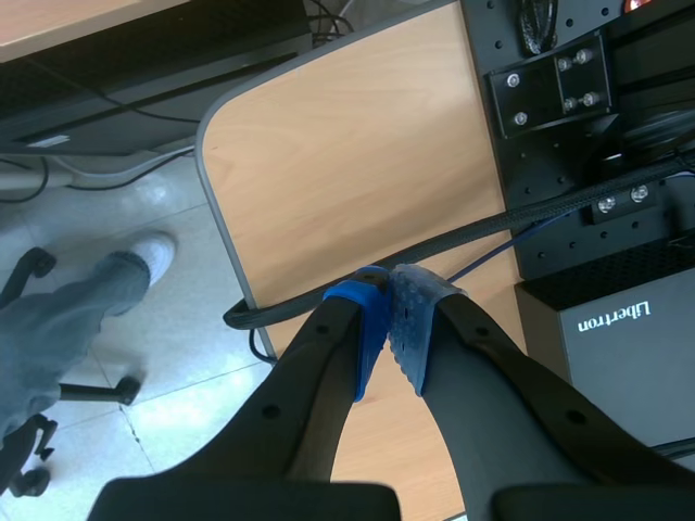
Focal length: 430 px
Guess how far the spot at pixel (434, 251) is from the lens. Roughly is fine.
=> about 35 centimeters
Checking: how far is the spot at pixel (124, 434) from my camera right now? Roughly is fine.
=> about 116 centimeters
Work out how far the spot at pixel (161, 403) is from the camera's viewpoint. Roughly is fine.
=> about 115 centimeters
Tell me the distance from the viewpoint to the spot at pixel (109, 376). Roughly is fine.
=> about 112 centimeters
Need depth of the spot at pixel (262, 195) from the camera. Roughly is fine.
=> about 36 centimeters
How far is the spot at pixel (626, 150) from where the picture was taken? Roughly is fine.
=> about 32 centimeters
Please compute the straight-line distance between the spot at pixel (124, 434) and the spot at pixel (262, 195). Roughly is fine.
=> about 110 centimeters
